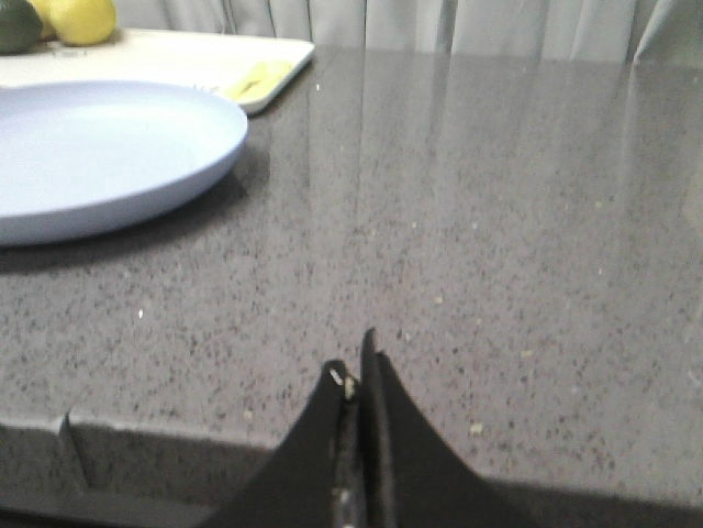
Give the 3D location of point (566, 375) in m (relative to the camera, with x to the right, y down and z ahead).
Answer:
(0.084, 0.048, 0.209)

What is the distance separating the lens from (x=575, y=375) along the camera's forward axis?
0.687 ft

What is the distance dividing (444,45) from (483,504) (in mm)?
720

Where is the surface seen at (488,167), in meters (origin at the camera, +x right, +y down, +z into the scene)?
(0.100, -0.059, 0.385)

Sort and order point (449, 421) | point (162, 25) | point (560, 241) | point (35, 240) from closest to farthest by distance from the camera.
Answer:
1. point (449, 421)
2. point (35, 240)
3. point (560, 241)
4. point (162, 25)

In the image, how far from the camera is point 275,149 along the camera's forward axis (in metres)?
0.41

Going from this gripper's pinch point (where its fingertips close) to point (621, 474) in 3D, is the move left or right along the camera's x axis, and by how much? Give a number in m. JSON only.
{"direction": "right", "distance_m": 0.083}

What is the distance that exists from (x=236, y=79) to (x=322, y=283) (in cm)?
36.3

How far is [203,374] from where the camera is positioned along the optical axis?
20.4 centimetres

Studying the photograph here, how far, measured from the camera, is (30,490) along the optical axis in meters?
0.20

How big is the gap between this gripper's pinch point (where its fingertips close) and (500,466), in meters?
0.08

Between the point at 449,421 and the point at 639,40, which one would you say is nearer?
the point at 449,421

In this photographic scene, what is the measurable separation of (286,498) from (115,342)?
173 millimetres

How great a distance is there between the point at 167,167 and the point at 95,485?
0.717 ft

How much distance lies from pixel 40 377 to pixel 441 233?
0.660ft

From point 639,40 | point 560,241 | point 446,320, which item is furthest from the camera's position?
point 639,40

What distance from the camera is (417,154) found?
402 mm

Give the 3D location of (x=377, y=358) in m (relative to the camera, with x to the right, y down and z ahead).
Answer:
(0.006, 0.023, 0.116)

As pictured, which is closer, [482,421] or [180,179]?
[482,421]

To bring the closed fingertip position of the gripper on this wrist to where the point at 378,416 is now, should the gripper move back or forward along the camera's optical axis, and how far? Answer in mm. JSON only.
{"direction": "back", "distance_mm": 29}

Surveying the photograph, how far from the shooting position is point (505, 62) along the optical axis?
67.2 centimetres

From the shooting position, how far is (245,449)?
180 mm

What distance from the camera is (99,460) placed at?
19.0cm

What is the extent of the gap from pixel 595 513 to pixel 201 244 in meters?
0.21

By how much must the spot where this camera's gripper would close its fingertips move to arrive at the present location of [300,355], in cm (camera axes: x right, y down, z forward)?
(-2.2, 0.9, 9.8)

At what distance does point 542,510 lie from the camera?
0.17 metres

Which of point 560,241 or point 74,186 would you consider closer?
point 560,241
